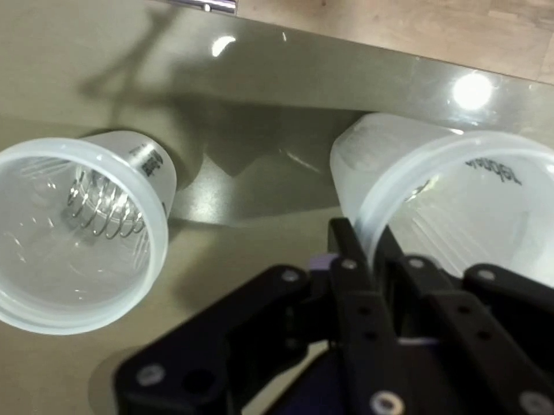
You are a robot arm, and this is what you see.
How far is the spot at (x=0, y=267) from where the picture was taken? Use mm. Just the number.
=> 212
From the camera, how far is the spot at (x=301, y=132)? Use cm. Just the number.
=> 32.2
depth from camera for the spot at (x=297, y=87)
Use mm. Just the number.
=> 312
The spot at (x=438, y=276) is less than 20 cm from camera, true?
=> yep
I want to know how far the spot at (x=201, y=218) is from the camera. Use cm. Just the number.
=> 33.5
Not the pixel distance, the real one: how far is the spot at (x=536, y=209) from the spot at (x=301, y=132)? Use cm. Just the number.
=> 17.7
